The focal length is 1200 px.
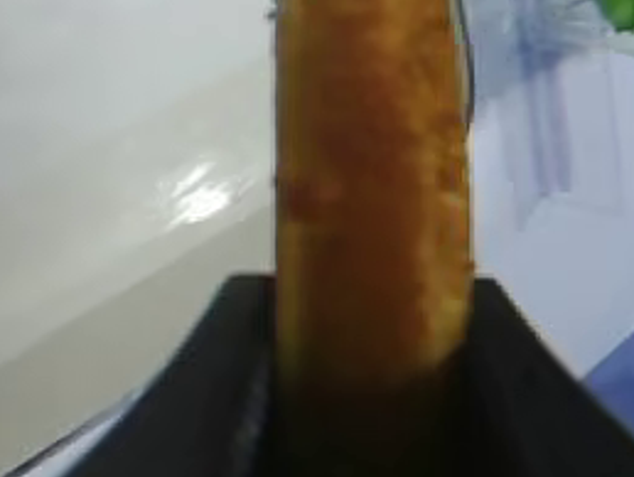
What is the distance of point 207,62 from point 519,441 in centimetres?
21.4

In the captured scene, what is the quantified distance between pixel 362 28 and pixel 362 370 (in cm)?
3.0

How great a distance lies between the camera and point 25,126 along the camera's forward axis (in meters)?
0.264

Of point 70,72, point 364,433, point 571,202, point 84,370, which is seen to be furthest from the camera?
point 571,202

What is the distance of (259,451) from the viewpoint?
97mm

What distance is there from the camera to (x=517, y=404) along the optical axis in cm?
9.2

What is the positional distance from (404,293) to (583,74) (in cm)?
29.0

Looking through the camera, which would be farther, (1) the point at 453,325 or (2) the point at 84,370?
(2) the point at 84,370

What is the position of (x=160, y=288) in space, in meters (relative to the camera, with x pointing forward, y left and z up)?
(0.298, 0.038, -0.012)

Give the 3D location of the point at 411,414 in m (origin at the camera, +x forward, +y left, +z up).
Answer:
(0.105, -0.008, -0.015)

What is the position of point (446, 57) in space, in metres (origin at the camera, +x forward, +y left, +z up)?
(0.110, -0.012, 0.017)

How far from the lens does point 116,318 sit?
0.292m

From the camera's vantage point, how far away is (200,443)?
0.087 metres

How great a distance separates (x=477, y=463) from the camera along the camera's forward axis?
3.73 inches

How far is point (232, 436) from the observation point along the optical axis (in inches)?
3.49

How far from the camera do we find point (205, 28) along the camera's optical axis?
0.286m

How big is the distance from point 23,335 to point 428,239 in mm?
191

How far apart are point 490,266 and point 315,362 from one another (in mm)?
278

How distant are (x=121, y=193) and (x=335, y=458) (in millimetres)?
186

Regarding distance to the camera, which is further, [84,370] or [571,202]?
[571,202]

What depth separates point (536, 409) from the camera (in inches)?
3.59

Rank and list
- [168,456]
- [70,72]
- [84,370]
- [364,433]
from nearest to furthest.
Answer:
[168,456] → [364,433] → [70,72] → [84,370]

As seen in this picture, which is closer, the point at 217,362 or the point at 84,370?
the point at 217,362
